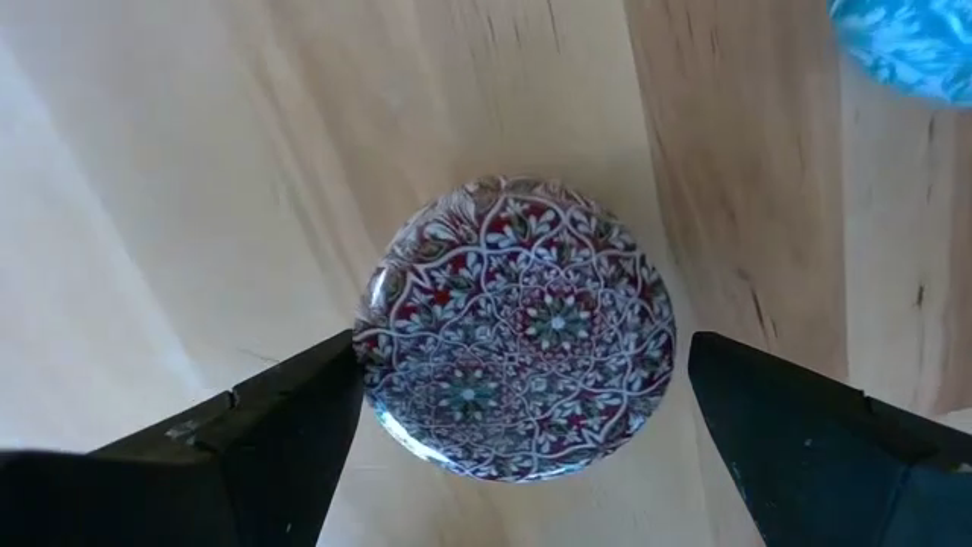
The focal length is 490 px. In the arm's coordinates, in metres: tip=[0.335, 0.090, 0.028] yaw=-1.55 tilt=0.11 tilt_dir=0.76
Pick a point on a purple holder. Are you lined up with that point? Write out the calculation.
Purple holder: pixel (517, 325)
Spot straight below the gripper: (535, 364)
Offset right in the image: about -0.004 m
Offset up in the image: about 0.015 m
Image right, in the arm's axes = (cos(yaw), sin(yaw)) = (cos(-1.55), sin(-1.55)) = (0.021, -1.000)
Image up, in the arm's axes = (-sin(yaw), cos(yaw)) = (1.000, 0.021)
Move = offset right * image right + offset up * image up = -0.004 * (0.021, -1.000) + 0.015 * (1.000, 0.021) = (0.015, 0.004) m
Goal = tip + move = (0.335, 0.090) + (0.015, 0.004) = (0.350, 0.094) m
Length of the move = sqrt(0.015^2 + 0.004^2) = 0.016 m
Lined up (within 0.02 m)? 0.016 < 0.02, so yes
